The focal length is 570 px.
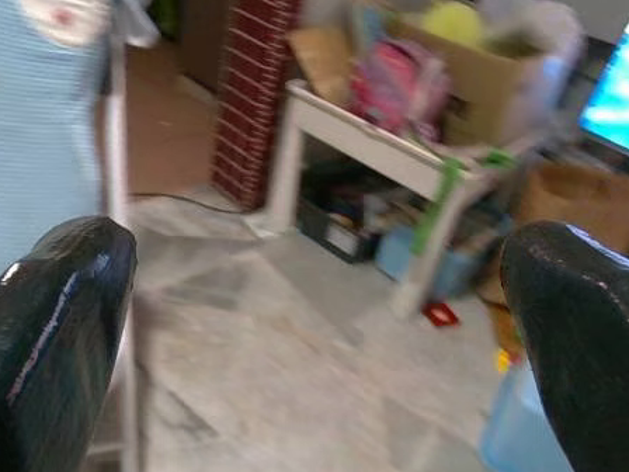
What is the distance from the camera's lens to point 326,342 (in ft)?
3.93

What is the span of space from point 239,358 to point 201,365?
0.08m

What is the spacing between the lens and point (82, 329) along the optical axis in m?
0.07

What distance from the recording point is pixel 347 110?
1.23 meters

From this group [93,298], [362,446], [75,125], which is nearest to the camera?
[93,298]

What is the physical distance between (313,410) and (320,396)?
0.117 ft

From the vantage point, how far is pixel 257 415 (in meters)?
1.02

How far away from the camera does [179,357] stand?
108.5 cm

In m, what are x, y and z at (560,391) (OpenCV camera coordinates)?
(0.035, 0.022, 0.086)

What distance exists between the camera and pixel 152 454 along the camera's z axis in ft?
3.05

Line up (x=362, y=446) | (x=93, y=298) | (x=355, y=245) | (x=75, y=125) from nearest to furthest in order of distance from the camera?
(x=93, y=298) → (x=75, y=125) → (x=362, y=446) → (x=355, y=245)

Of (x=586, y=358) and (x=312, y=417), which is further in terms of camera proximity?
(x=312, y=417)

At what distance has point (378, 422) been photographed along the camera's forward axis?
106.9cm

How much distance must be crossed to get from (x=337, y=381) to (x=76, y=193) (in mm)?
669

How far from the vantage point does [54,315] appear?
65 millimetres

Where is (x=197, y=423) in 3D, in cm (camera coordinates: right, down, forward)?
(-20.5, 32.4, 98.7)

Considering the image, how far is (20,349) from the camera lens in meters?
0.06

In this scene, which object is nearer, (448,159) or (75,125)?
(75,125)

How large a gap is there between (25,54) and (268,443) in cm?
72.1

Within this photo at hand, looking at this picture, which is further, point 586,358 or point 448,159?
point 448,159

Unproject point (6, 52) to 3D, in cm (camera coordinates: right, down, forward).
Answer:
(-33.5, -19.9, 58.4)

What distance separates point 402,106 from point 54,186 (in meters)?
0.74

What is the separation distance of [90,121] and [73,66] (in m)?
0.07
